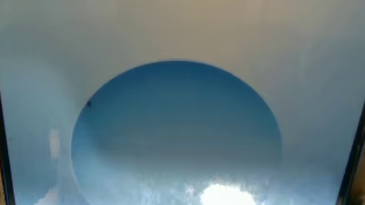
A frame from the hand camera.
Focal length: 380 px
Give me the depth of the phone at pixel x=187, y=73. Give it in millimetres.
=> That's 74 mm.
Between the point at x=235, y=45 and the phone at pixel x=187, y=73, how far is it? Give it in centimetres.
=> About 1.1 cm, straight-line.
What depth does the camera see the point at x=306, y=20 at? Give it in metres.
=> Its depth is about 0.071 m.
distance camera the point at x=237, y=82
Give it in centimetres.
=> Looks like 7.5 cm.
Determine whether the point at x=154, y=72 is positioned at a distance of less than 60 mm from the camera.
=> Nope
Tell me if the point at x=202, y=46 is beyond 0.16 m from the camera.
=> Nope
